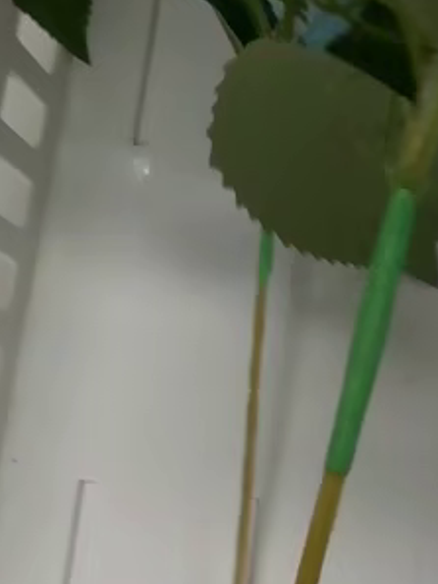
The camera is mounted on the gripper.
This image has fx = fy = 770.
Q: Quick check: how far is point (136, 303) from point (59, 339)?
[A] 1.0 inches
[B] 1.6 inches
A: A
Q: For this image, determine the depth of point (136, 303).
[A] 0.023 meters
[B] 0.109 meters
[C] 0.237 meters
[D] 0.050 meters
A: C
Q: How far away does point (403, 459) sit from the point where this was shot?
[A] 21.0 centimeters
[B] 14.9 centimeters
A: A
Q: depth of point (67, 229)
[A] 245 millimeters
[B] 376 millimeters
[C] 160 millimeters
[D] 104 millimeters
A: A
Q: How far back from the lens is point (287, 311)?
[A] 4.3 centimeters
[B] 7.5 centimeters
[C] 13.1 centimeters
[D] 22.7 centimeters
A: D
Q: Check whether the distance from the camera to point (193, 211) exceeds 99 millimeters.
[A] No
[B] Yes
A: B
